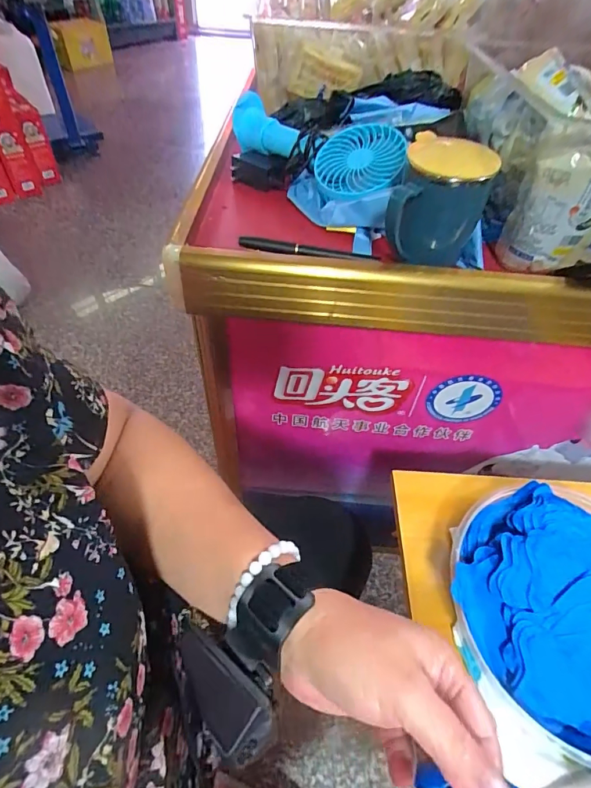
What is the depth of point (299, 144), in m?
0.480
